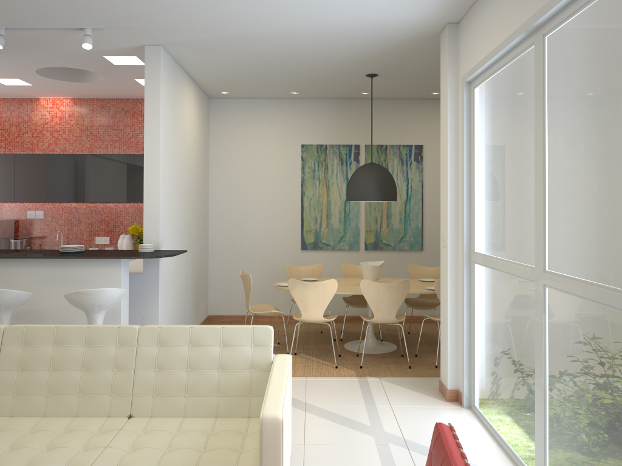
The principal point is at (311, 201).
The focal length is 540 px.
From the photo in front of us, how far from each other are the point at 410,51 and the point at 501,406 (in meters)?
3.38

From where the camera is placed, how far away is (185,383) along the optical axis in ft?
9.96

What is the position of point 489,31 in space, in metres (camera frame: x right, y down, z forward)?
(1.25, -1.19, 3.76)

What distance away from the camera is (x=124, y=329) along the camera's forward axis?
3.12 meters

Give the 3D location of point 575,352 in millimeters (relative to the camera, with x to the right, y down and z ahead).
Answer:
(1308, 750, 2659)

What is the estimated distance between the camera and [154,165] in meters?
5.18

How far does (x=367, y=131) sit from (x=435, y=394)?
13.2ft

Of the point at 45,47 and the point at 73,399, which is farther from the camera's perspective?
the point at 45,47

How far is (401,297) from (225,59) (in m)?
3.09

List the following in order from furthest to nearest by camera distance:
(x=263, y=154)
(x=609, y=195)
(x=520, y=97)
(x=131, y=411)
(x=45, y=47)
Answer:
1. (x=263, y=154)
2. (x=45, y=47)
3. (x=520, y=97)
4. (x=131, y=411)
5. (x=609, y=195)

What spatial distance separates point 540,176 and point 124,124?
618cm

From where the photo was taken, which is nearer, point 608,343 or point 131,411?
point 608,343

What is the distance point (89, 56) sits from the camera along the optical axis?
5593mm

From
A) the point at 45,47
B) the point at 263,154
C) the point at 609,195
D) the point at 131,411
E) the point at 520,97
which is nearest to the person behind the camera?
the point at 609,195

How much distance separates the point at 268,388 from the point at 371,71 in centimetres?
440

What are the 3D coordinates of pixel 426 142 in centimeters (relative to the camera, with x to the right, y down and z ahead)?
(165, -83, 767)

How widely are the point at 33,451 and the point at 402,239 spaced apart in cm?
572

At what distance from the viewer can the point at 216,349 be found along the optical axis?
3.10m

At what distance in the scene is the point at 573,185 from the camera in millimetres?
2682

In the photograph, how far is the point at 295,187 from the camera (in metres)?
7.66

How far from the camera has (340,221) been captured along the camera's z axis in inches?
301

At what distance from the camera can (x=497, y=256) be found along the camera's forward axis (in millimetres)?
3772
